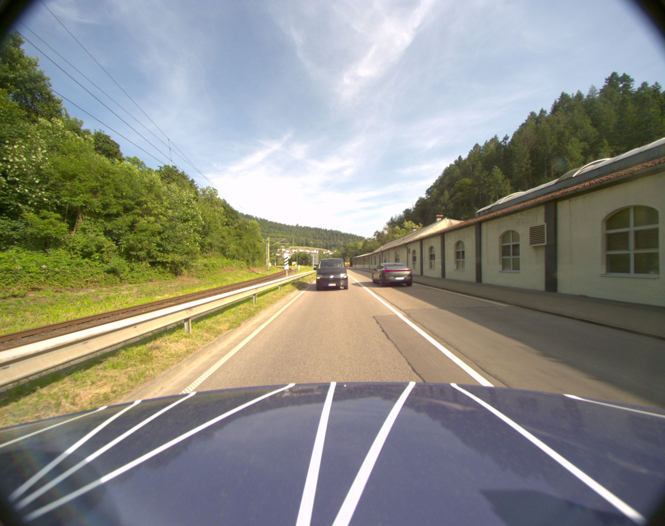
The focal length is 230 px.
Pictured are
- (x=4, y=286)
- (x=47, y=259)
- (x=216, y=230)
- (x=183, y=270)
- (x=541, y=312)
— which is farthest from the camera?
(x=216, y=230)

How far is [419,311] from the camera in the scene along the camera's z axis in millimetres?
7948

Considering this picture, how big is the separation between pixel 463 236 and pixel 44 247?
93.4 feet

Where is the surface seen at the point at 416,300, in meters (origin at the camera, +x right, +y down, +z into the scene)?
(3.69, 1.54, 10.42)

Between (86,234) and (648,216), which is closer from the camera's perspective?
(648,216)

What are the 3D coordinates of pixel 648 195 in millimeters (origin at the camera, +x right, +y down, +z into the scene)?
(9130, -2022, 6766)

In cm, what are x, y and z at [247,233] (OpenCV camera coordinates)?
(-2323, -855, 6318)

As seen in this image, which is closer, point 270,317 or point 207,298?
point 270,317

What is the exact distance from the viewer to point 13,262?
13.9 meters

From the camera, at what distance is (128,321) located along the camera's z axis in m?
6.83

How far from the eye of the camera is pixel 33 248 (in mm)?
15113

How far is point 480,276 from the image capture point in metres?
14.5

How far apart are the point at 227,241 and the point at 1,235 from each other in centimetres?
4202

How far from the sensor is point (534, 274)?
10.7 metres

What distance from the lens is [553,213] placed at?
9.62 meters

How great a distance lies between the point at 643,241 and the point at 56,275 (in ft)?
86.1

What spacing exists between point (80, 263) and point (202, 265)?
17047 millimetres

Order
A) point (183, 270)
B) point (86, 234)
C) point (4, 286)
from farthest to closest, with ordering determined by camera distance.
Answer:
point (183, 270), point (86, 234), point (4, 286)

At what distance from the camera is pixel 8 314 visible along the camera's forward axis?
9691 millimetres

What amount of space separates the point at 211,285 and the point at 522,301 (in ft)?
84.6

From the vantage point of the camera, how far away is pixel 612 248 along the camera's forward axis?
7811 mm

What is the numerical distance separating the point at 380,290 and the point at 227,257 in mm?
45808

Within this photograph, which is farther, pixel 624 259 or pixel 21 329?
pixel 21 329
